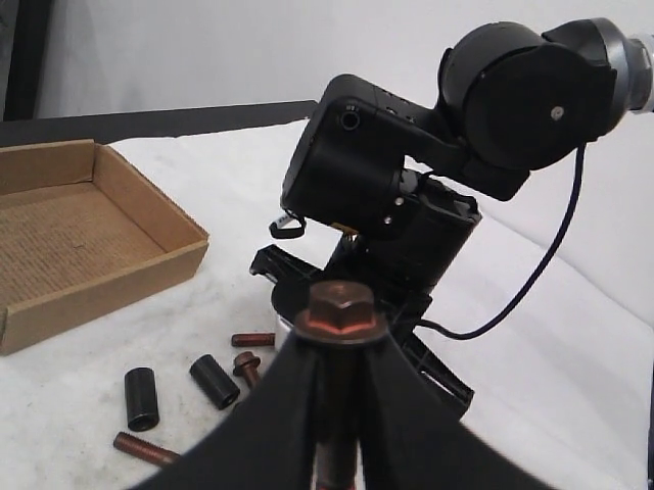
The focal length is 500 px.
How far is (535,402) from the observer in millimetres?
470

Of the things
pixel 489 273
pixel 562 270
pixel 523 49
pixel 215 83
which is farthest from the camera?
pixel 215 83

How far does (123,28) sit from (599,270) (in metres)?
1.102

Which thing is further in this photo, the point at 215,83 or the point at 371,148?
the point at 215,83

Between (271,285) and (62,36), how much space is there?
1205 millimetres

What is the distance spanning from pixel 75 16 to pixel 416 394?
1456 mm

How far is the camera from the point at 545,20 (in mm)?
667

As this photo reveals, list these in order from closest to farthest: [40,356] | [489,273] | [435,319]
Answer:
[40,356] → [435,319] → [489,273]

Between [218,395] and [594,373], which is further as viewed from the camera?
[594,373]

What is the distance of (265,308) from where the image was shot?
1.393 ft

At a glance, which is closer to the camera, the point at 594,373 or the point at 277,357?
the point at 277,357

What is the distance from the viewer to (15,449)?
265mm

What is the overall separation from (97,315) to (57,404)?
0.228 feet

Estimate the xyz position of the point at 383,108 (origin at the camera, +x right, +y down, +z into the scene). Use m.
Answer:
(0.028, -0.057, 0.250)

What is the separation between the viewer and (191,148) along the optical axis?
60.0 cm

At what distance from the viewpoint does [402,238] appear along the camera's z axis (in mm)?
267

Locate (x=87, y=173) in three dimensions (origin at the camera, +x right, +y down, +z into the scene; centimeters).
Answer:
(-21.7, -4.5, 45.9)

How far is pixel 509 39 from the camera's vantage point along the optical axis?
0.798ft

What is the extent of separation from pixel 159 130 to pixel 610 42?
0.497 meters

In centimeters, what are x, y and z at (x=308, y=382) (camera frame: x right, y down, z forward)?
(-0.3, 2.8, 9.0)

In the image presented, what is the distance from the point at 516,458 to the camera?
0.403 metres

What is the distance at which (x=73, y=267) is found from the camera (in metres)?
0.378

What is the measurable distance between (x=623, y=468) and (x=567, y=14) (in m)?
0.522
